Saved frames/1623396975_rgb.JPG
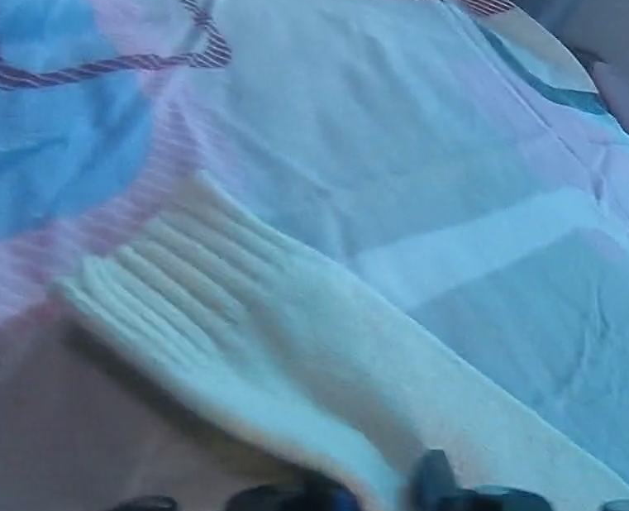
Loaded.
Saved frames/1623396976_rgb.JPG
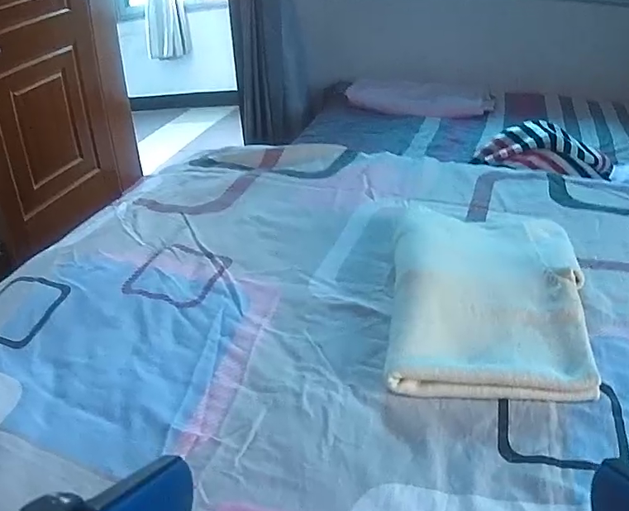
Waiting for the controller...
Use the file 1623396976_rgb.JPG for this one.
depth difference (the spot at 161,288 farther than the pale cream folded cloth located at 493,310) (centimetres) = 11.3
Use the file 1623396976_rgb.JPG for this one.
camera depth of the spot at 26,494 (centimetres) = 41.7
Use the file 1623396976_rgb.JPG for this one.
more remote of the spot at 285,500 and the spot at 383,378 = spot at 383,378
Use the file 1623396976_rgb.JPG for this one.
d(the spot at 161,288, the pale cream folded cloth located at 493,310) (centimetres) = 34.6
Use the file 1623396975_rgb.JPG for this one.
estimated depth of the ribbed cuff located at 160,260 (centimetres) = 15.6
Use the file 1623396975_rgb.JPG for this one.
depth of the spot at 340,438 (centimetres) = 13.6
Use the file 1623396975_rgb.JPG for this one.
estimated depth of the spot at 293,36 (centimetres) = 27.8
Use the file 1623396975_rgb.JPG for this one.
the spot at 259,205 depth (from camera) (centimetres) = 19.8
